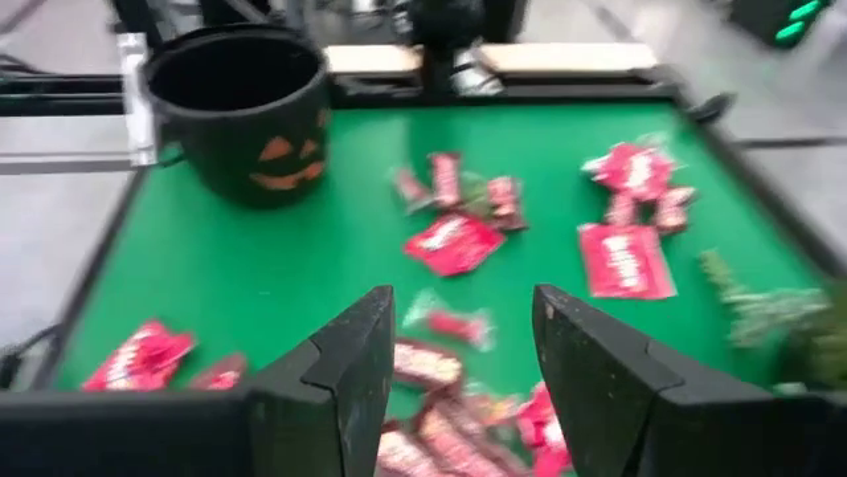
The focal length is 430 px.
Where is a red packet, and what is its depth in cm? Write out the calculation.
Location: (622, 251)
Opposite edges: (585, 261), (665, 261)
Size in pixels = 665 - 585 = 80 px
Real size ≈ 8.2 cm
Depth = focal length · real size / size in pixels = 430 · 8.2 / 80 = 44.1 cm
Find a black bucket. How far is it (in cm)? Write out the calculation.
Location: (236, 86)
Opposite edges: (236, 25), (236, 202)
Size in pixels = 202 - 25 = 177 px
Real size ≈ 19.4 cm
Depth = focal length · real size / size in pixels = 430 · 19.4 / 177 = 47.1 cm
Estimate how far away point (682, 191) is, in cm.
48.1
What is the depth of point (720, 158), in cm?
56.3
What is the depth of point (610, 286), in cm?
41.8
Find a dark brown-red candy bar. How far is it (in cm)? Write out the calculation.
Location: (428, 365)
Opposite edges: (422, 387), (433, 346)
Size in pixels = √((433 - 422)² + (387 - 346)²) = 42 px
Real size ≈ 3.2 cm
Depth = focal length · real size / size in pixels = 430 · 3.2 / 42 = 32.8 cm
